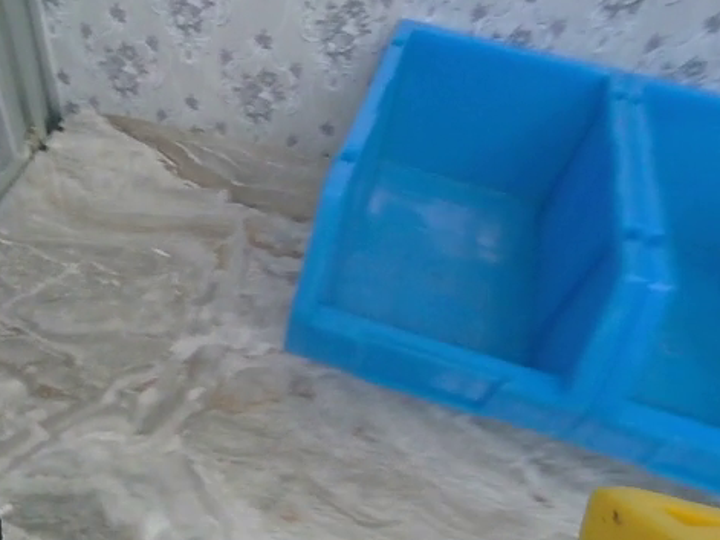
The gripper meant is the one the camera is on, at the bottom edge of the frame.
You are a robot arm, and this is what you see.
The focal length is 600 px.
**Question:** How far should you strafe to line up with the blue bin at (531,259)? Roughly is fine.
**Answer:** 7 inches right

**Question:** Moving forward 6 inches along where it's aimed, does the hand stay short of the blue bin at (531,259)?
**Answer:** Yes

